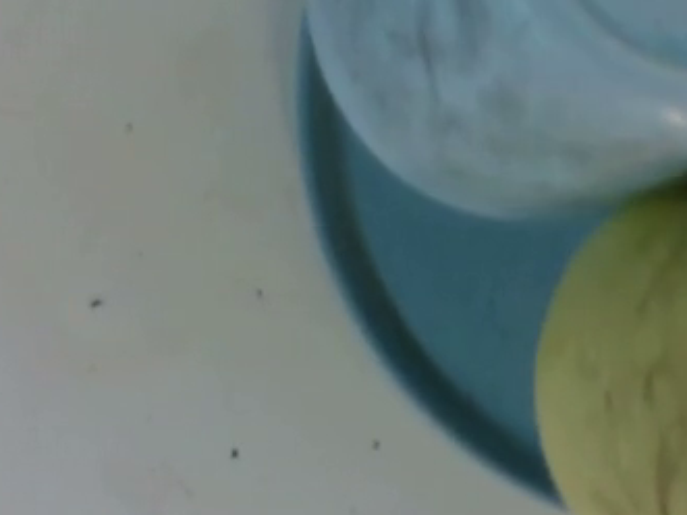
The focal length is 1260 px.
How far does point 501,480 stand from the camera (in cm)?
27.9

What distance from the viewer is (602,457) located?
0.189m

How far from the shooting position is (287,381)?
0.284 m

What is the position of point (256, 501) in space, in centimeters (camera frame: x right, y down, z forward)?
(-2.0, 5.6, 28.6)

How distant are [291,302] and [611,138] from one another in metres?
0.134

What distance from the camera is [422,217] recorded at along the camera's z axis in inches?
10.94

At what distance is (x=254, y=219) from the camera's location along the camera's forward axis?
11.21 inches

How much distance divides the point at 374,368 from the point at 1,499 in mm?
92

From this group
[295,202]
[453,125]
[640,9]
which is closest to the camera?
[640,9]

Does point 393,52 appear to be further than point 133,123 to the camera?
No

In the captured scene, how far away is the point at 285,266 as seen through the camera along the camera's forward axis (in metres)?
0.284

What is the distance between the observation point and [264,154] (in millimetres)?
285

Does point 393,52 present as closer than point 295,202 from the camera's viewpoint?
Yes

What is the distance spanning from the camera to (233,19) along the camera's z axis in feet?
0.936

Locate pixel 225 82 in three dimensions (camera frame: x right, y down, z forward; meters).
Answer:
(-0.026, -0.039, 0.285)

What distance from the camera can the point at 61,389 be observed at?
290 millimetres

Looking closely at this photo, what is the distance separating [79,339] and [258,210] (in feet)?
0.166

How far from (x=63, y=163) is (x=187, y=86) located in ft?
0.109

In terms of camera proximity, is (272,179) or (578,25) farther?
(272,179)

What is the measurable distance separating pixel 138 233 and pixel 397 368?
0.217ft

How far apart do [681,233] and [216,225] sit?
5.25 inches

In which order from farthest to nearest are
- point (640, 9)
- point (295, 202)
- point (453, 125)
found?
point (295, 202), point (453, 125), point (640, 9)

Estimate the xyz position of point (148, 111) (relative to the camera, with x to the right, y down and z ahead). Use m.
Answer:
(-0.043, -0.032, 0.287)
